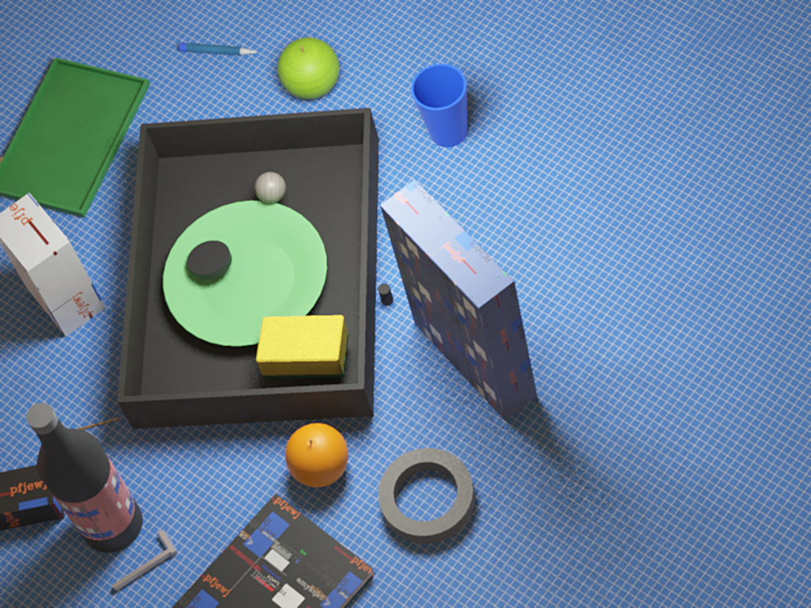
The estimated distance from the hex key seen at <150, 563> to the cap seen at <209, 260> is 40 cm.
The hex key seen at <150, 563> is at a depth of 253 cm.
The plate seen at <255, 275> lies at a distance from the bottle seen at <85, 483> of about 43 cm.
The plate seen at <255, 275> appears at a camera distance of 270 cm.
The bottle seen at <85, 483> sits 239 cm from the camera.
